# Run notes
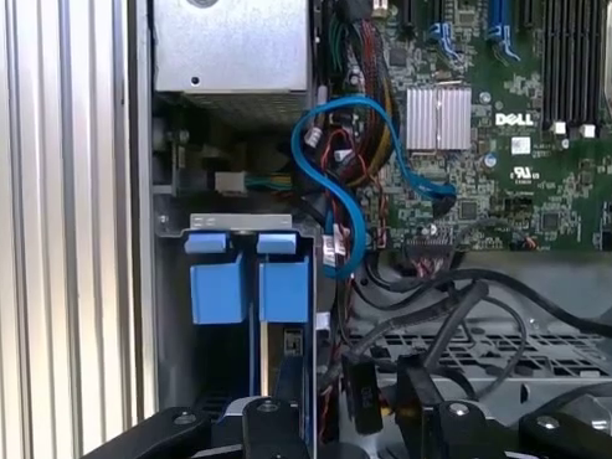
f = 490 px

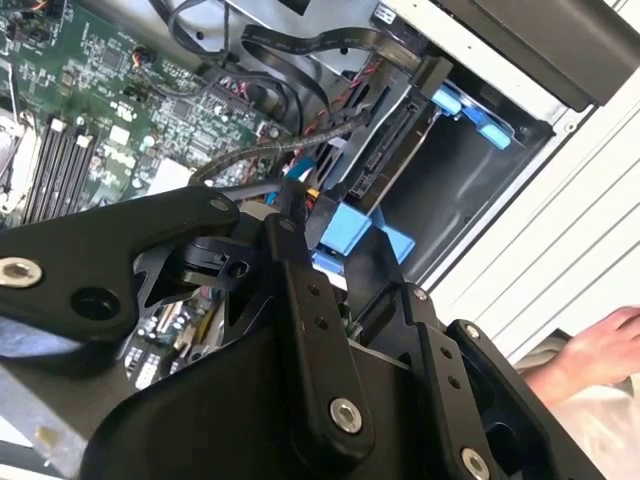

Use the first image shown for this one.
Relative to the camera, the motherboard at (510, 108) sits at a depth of 339 mm.
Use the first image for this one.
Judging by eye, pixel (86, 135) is 361 mm from the camera.
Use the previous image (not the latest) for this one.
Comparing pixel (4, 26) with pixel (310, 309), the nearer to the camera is pixel (310, 309).
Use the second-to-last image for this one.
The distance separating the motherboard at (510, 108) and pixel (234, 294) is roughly 242 mm.
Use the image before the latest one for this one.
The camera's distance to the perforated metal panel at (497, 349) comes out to 324 mm.
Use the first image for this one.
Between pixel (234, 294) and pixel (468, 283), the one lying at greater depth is pixel (468, 283).
